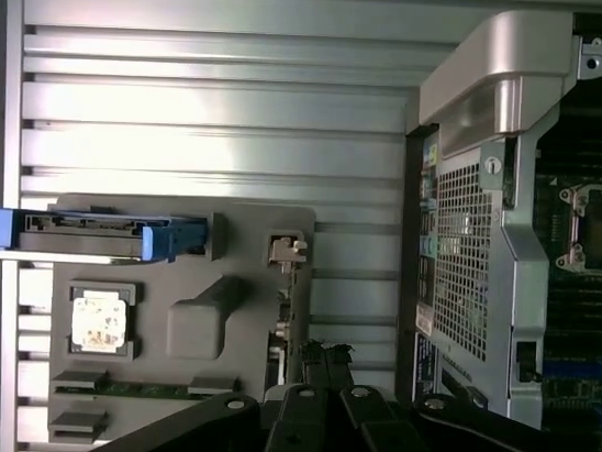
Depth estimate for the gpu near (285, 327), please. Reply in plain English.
Looking through the camera, the gpu near (285, 327) is about 0.29 meters away.
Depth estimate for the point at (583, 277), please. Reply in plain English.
Looking through the camera, the point at (583, 277) is about 0.36 meters away.
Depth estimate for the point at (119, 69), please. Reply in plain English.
Looking through the camera, the point at (119, 69) is about 0.37 meters away.
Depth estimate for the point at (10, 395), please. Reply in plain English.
Looking through the camera, the point at (10, 395) is about 0.37 meters away.
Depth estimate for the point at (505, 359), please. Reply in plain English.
Looking through the camera, the point at (505, 359) is about 0.21 meters away.
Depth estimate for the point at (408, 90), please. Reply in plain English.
Looking through the camera, the point at (408, 90) is about 0.37 meters away.
